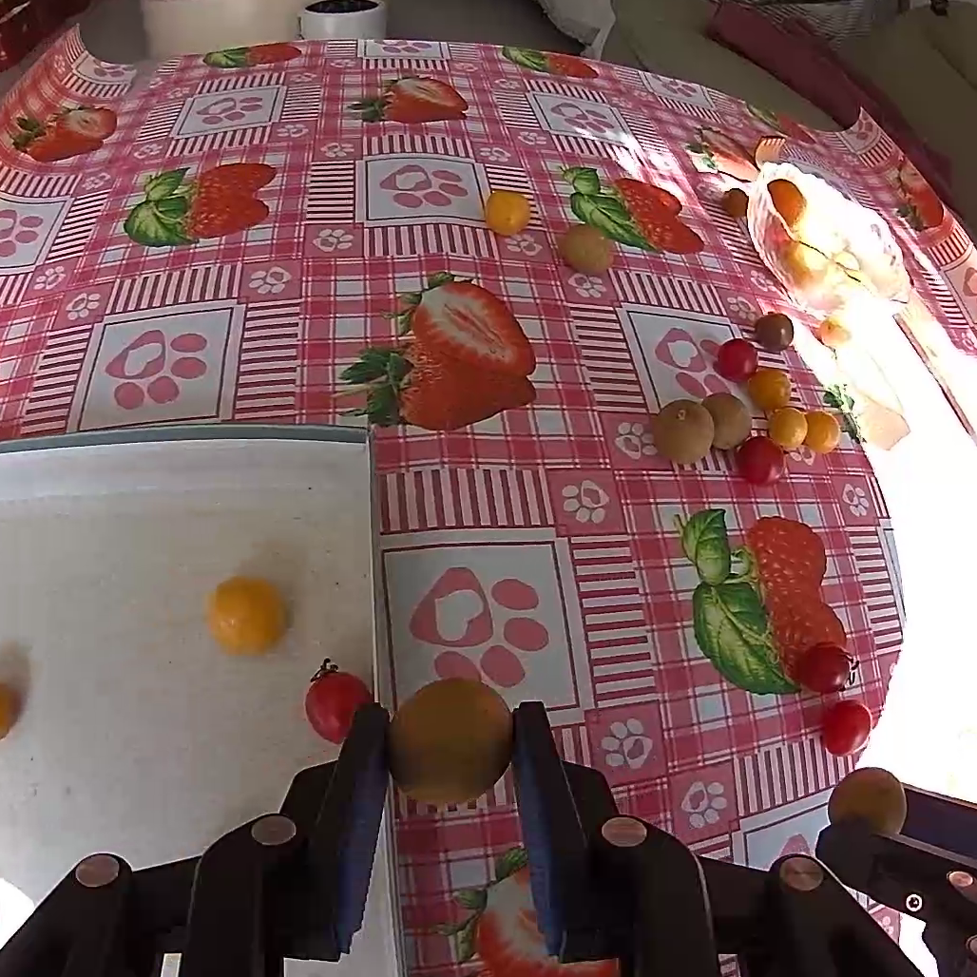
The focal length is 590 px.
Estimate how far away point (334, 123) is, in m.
0.290
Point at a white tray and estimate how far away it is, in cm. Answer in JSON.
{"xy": [113, 472], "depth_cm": 18.5}
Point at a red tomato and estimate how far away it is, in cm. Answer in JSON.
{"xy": [334, 702], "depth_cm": 16.9}
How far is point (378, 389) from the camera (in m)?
0.227
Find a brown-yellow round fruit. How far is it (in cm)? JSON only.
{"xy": [450, 738], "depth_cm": 10.6}
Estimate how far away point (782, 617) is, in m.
0.219
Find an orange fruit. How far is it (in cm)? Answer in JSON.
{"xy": [246, 615], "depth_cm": 17.1}
